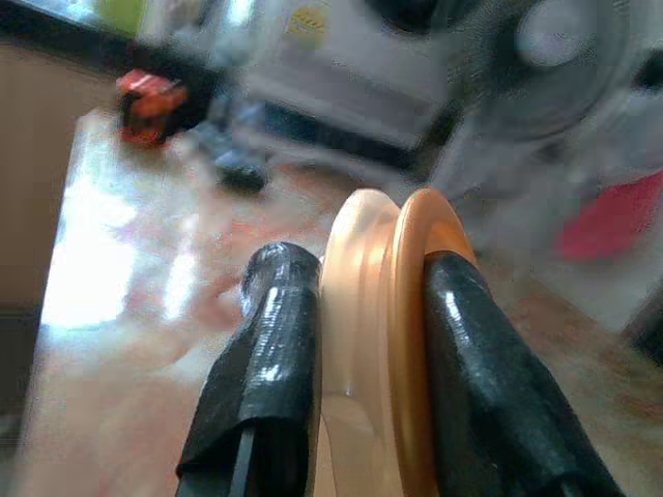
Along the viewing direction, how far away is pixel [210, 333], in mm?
351
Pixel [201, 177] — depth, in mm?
654
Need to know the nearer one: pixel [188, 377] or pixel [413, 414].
pixel [413, 414]
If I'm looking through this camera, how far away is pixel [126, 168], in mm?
583
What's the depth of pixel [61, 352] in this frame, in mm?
278
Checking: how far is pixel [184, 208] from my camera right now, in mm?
532
